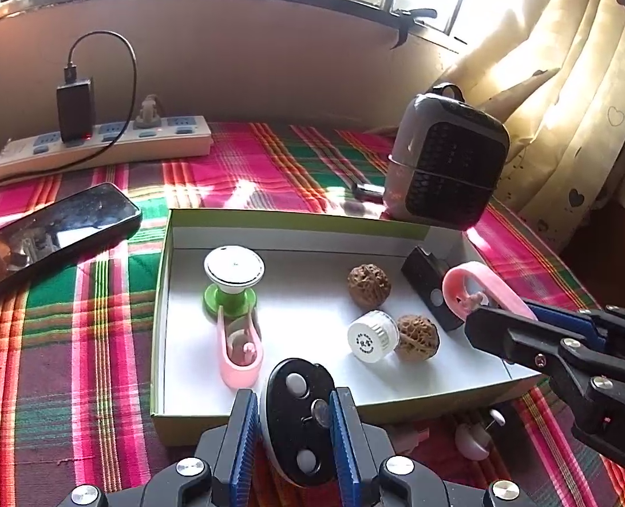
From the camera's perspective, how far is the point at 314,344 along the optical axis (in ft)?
0.68

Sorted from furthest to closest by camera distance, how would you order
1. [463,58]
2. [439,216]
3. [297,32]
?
1. [463,58]
2. [297,32]
3. [439,216]

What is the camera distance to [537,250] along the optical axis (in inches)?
16.39

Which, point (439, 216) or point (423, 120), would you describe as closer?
point (423, 120)

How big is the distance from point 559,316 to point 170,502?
0.16m

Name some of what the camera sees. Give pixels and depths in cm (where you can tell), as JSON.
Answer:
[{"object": "small heater", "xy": [449, 163], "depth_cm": 30.4}, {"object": "plaid cloth", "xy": [6, 378], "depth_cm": 13.4}, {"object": "white cap", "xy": [372, 336], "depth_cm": 19.2}, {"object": "power strip", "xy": [158, 147], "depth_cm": 34.4}, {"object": "shallow green-sided box", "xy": [163, 320]}, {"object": "phone", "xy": [46, 240], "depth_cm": 20.7}]

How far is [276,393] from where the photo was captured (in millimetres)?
106

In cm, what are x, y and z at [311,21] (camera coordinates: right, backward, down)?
(0.4, -45.4, -35.7)

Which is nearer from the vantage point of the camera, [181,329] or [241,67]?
[181,329]

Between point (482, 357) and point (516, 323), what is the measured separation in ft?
0.43

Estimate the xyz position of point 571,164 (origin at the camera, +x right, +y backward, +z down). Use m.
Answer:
(0.646, -0.692, -0.252)

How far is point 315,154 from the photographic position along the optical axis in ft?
1.45

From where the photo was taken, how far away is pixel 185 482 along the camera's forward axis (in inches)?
2.48

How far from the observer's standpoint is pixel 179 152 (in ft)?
1.17

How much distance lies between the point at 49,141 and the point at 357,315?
1.240ft

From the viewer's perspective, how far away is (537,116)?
54.9 cm

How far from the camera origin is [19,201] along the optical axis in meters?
0.26
